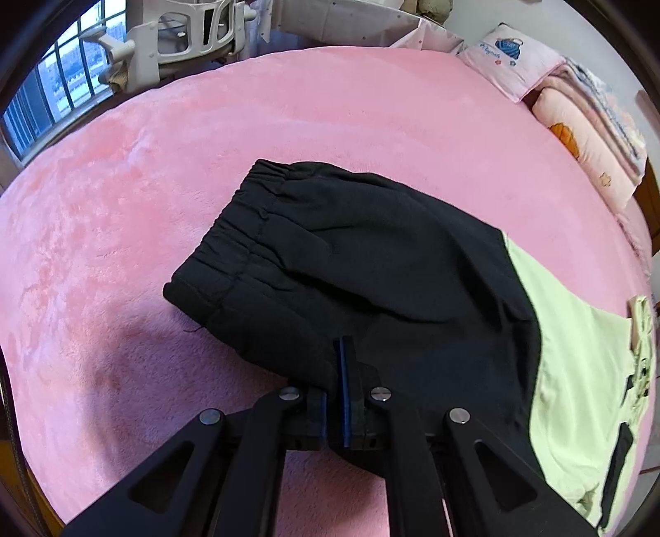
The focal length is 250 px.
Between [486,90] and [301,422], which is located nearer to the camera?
[301,422]

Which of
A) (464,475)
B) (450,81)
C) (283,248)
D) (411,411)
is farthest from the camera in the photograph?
(450,81)

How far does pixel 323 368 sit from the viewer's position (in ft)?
0.306

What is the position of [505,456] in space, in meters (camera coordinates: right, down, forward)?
(0.050, 0.049, 0.045)

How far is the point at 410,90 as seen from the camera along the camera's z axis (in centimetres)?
24.5

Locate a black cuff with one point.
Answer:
[231,248]

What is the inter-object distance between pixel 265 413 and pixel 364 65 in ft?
1.250

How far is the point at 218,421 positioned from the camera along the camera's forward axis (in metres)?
0.066

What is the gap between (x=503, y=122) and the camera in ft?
0.994

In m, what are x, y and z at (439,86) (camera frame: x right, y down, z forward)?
(0.176, -0.309, 0.289)

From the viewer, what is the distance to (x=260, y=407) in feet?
0.242

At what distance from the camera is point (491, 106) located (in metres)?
0.333

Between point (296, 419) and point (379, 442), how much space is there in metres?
0.028

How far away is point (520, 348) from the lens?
13.7cm

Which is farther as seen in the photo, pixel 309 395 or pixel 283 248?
pixel 283 248

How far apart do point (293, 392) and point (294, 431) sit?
16 millimetres

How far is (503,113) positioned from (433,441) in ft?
1.920

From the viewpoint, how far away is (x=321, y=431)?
6.9cm
